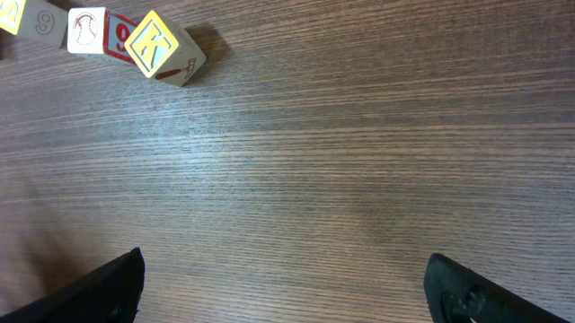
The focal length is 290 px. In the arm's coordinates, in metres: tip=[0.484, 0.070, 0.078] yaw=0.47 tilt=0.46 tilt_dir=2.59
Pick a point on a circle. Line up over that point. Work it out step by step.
Circle: pixel (84, 28)
Spot straight below the gripper: (321, 212)
Error right in the picture ≈ -0.150 m
Error up in the picture ≈ 0.117 m
Picture right, in the arm's axes = (cos(yaw), sin(yaw)) = (cos(0.47), sin(0.47)) = (0.892, 0.453)
Picture up, in the arm's axes = (-sin(yaw), cos(yaw)) = (-0.453, 0.892)
Move = error right · picture right + error up · picture up = -0.150 · (0.892, 0.453) + 0.117 · (-0.453, 0.892) = (-0.187, 0.036) m
New position = tip + move = (0.484, 0.070) + (-0.187, 0.036) = (0.297, 0.106) m
Length of the move = √((-0.187)² + 0.036²) = 0.190 m
Lined up before moving (within 0.02 m)? 0.190 ≥ 0.02, so no
